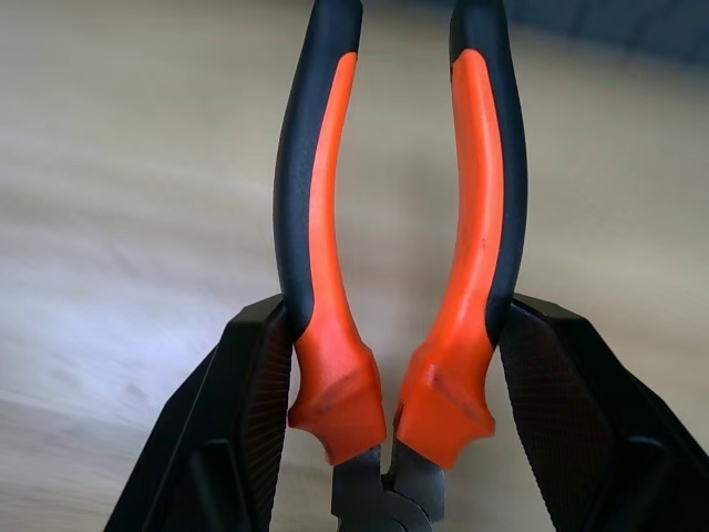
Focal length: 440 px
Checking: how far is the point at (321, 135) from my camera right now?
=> 8.2 centimetres
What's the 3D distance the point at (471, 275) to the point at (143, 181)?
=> 13.3 centimetres
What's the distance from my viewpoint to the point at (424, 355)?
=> 8.4 centimetres
